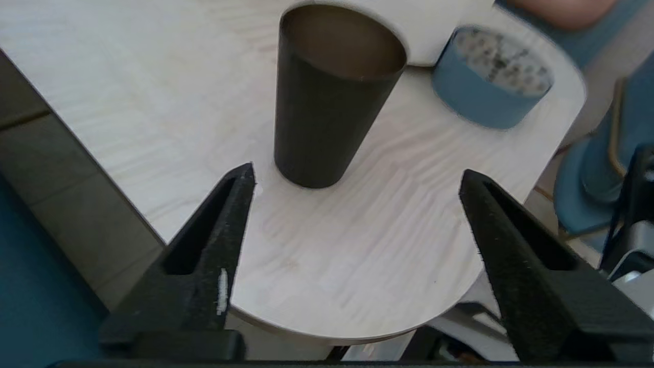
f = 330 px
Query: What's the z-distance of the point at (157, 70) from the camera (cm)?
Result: 31.1 cm
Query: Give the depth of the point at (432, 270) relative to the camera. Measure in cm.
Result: 25.2 cm
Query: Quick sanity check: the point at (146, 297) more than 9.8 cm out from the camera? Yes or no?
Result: no
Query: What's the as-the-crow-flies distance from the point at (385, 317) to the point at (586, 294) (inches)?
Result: 6.3 in
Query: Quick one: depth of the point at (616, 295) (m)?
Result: 0.075 m
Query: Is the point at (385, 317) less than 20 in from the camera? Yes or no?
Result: yes
